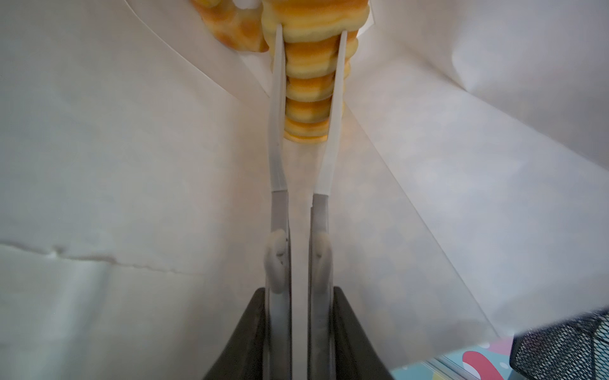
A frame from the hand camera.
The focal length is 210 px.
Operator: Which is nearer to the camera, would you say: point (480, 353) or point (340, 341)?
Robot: point (340, 341)
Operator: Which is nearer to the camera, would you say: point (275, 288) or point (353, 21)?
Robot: point (275, 288)
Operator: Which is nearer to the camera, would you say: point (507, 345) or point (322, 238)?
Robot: point (322, 238)
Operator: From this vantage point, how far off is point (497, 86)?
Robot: 10.1 cm
